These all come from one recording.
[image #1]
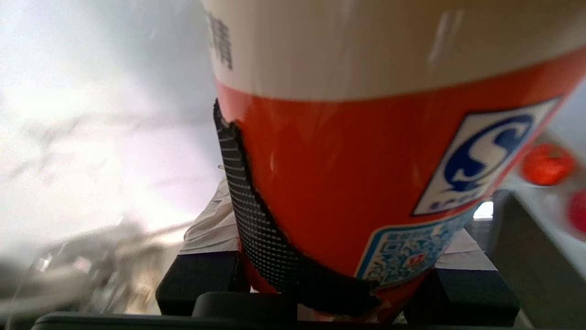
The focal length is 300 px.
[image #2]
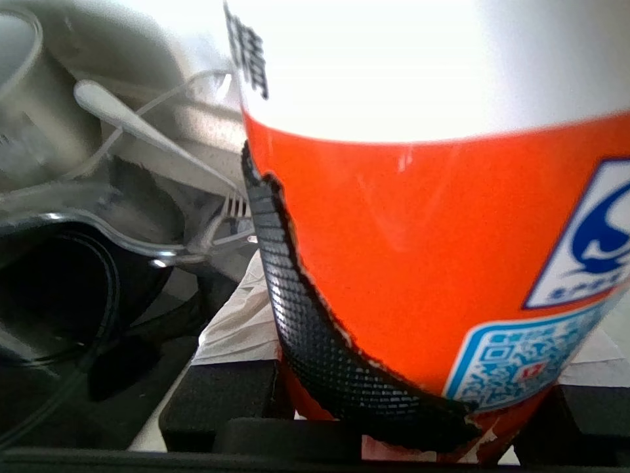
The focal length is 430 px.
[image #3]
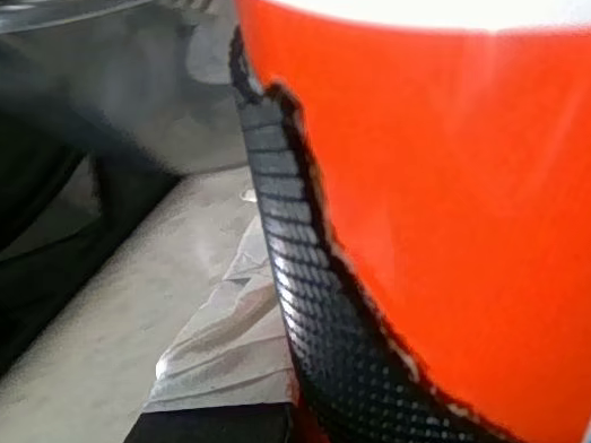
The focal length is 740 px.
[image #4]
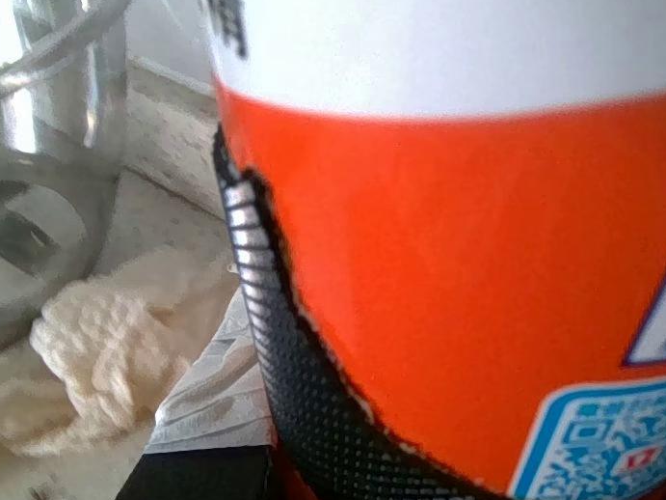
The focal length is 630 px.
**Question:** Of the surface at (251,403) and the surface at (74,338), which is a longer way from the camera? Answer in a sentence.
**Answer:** Ranking the surface at (251,403) and the surface at (74,338) by depth, the farther comes out as the surface at (74,338).

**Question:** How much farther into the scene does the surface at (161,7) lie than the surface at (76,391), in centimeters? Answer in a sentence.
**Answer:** Relative to the surface at (76,391), the surface at (161,7) is further back by 3.2cm.

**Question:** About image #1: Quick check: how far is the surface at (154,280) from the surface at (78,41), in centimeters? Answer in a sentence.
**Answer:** The surface at (154,280) and the surface at (78,41) are 41.5cm apart.

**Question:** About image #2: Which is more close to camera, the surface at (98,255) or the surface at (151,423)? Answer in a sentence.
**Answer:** In the comparison between the surface at (98,255) and the surface at (151,423), the closer to the camera is the surface at (151,423).

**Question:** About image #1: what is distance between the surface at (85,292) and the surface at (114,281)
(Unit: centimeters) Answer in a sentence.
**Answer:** A straight line from the surface at (85,292) to the surface at (114,281) would be 5.4cm long.

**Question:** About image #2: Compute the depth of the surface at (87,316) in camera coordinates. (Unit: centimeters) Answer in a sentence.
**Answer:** The surface at (87,316) is at a depth of 35.2cm.

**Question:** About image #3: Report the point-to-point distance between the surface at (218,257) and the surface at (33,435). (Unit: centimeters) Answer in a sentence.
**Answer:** Measured point to point, the surface at (218,257) and the surface at (33,435) are 6.7cm apart.

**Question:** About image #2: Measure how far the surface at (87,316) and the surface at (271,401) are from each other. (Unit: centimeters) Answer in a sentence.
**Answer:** Taking depth into account, the surface at (87,316) and the surface at (271,401) are 32.2cm apart.

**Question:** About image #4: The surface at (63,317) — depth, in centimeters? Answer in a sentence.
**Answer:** From the lens, the surface at (63,317) is about 16.4cm away.

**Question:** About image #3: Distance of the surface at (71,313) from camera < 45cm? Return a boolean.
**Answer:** true

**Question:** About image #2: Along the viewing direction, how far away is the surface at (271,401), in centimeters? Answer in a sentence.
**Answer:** The image puts the surface at (271,401) at a depth of 8.1cm.

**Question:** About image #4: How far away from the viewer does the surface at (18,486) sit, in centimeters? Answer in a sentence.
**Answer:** The depth of the surface at (18,486) is 16.7cm.

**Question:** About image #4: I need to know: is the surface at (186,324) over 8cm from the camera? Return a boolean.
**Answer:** true

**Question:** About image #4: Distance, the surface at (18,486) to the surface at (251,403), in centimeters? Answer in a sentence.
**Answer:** Taking depth into account, the surface at (18,486) and the surface at (251,403) are 10.7cm apart.

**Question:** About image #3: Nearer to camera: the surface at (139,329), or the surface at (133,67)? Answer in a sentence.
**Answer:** Comparing the surface at (139,329) with the surface at (133,67), the nearer to the camera is the surface at (133,67).

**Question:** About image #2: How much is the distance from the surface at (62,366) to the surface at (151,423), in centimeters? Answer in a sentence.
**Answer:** The straight-line distance between the surface at (62,366) and the surface at (151,423) is 8.7cm.

